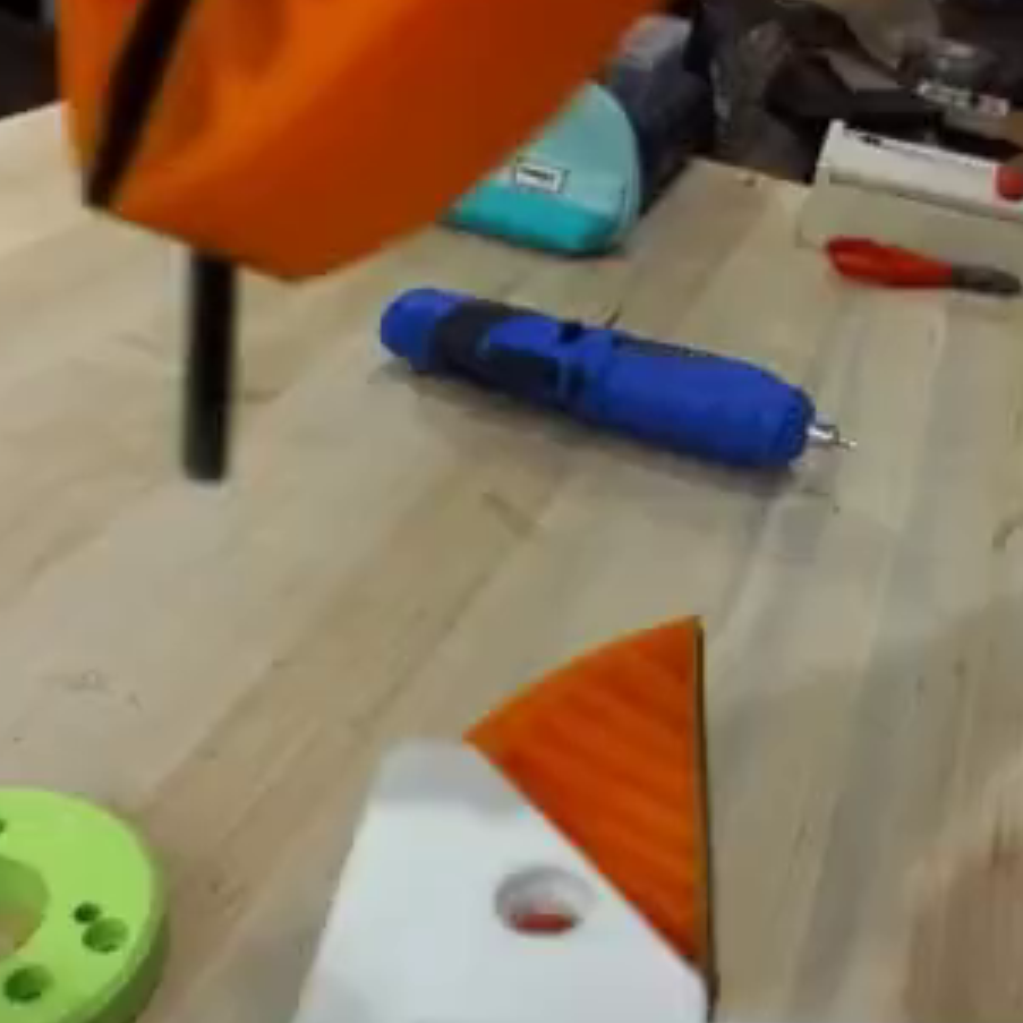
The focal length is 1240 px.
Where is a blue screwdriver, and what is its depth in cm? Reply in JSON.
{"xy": [599, 372], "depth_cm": 55.8}
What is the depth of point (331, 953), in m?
0.12
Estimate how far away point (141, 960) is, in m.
0.30
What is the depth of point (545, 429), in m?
0.57
